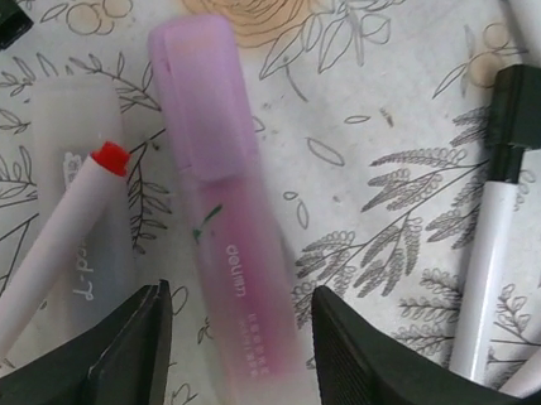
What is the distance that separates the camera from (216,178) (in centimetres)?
14.1

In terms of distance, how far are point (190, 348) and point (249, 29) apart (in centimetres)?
9.4

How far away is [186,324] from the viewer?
0.15m

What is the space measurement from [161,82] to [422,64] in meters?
0.08

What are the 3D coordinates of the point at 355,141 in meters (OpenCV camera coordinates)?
(0.025, -0.018, 0.162)

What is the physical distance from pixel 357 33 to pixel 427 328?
90 millimetres

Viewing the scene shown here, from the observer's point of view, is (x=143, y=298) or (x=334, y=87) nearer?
(x=143, y=298)

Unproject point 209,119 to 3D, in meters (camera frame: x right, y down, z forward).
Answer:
(-0.016, -0.021, 0.140)

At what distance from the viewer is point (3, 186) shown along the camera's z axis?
149 mm

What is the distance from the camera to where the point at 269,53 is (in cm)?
16.0

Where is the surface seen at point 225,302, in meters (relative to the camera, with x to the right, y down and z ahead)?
(-0.012, 0.027, 0.144)

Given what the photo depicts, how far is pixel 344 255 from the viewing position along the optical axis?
0.16m

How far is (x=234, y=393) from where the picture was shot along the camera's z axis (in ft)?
0.48

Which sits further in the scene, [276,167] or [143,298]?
[276,167]

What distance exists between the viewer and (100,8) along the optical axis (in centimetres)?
15.4

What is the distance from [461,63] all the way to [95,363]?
5.36 inches

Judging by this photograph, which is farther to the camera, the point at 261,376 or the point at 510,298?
the point at 510,298

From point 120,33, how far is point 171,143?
38 millimetres

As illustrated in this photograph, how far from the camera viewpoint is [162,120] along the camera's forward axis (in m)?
0.16

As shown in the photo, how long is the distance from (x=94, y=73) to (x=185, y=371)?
0.293ft

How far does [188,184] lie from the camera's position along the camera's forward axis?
143 millimetres
